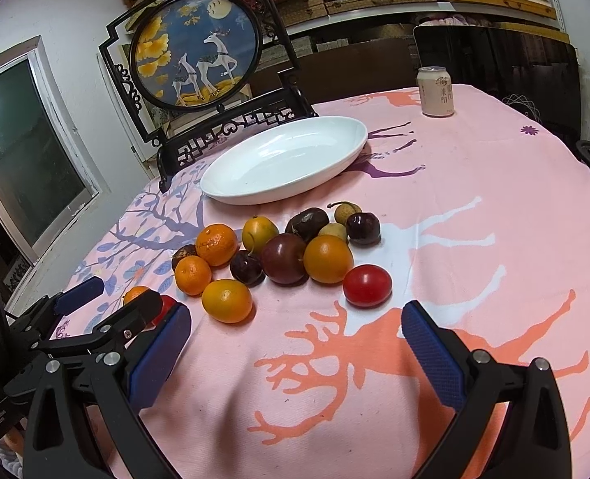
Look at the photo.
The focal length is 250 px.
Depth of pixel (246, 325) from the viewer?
7.4 inches
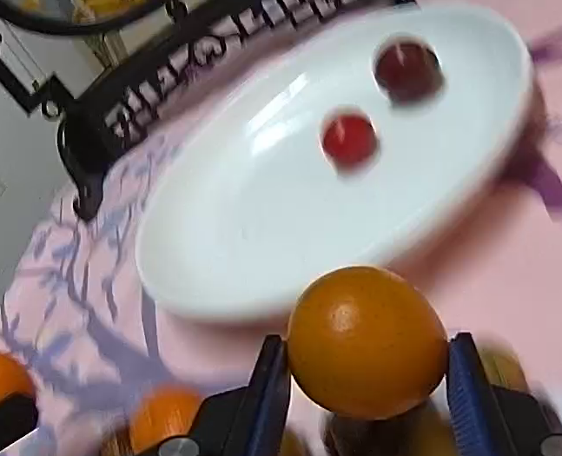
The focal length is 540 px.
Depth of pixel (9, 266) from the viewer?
51.0 inches
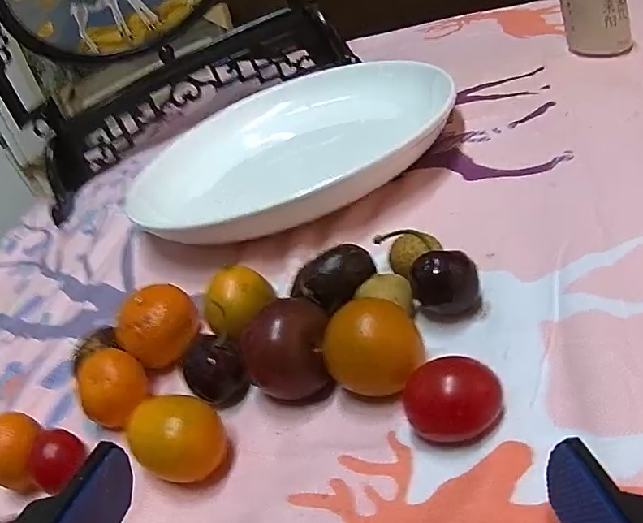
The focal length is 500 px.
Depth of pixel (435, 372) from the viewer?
6.1 inches
